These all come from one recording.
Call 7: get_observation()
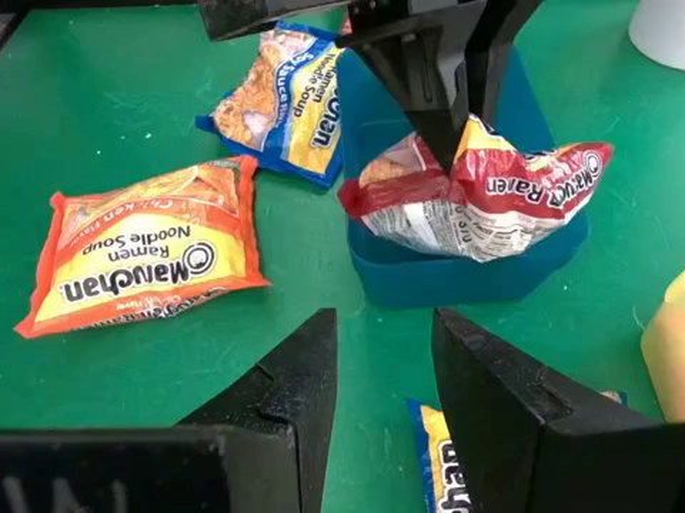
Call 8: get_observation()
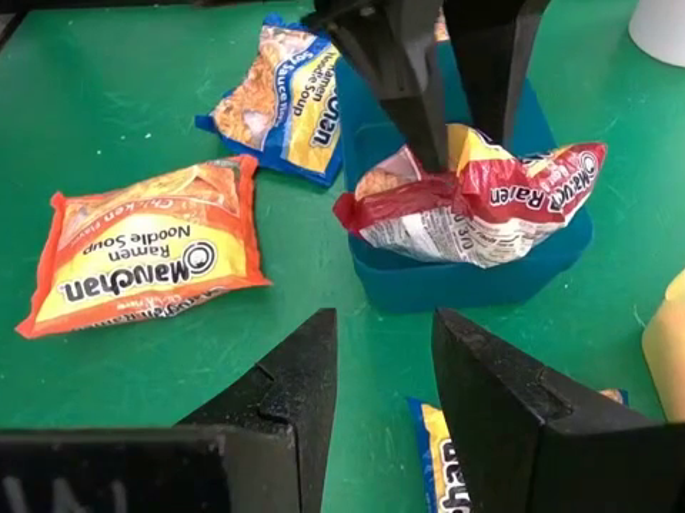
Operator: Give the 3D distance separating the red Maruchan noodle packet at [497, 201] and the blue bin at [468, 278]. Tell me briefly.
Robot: Roughly 0.075 meters in a straight line.
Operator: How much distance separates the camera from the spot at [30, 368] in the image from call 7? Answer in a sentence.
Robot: That's 0.292 meters.
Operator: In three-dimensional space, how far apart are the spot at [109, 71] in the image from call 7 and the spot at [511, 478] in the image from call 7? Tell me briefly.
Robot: Best guess: 0.509 meters.
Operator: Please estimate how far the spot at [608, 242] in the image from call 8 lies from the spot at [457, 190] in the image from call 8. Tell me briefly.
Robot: 0.177 meters
